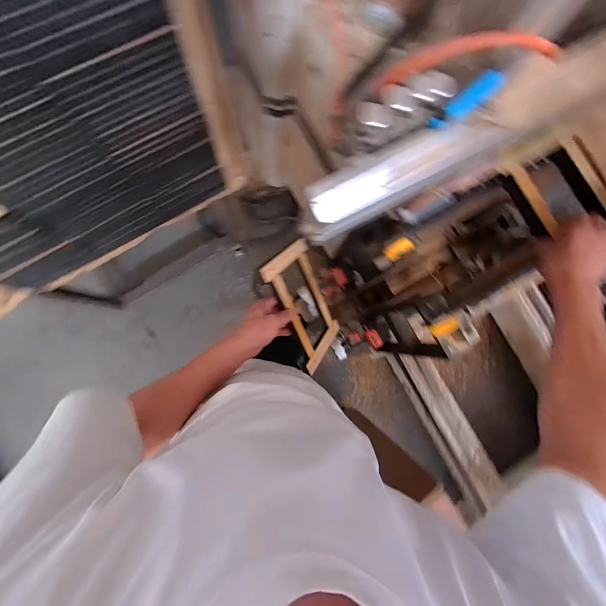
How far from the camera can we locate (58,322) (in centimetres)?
150.7

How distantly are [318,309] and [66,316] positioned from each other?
4.838 ft

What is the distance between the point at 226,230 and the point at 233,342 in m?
1.078

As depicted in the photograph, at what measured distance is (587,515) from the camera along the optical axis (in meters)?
0.265

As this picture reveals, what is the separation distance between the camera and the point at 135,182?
1.961 feet

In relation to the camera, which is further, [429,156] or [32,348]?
[32,348]

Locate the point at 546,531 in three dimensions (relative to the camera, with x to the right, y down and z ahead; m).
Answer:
(0.205, 0.193, 0.257)

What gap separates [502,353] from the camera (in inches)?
59.68

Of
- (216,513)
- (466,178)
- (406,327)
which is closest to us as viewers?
(216,513)

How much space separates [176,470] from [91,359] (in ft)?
5.480

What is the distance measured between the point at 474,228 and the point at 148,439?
1220 millimetres

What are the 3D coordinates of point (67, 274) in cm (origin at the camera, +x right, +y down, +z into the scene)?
(-58.8, -7.1, 75.7)

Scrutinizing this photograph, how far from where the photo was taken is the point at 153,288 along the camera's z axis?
1.420 meters

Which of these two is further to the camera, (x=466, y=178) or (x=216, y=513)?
(x=466, y=178)

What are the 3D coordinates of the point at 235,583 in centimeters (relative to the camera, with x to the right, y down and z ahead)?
(-3.3, 13.6, 14.8)

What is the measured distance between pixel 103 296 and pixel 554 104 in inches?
61.04

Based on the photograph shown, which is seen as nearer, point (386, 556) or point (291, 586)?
point (291, 586)

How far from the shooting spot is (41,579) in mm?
144

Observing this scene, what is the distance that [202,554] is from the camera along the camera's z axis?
16.0 centimetres

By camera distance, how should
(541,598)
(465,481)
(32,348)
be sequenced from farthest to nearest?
(32,348) > (465,481) > (541,598)

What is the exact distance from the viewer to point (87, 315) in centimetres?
154.8

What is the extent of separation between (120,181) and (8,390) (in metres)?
1.483

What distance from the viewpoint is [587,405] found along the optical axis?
344 millimetres
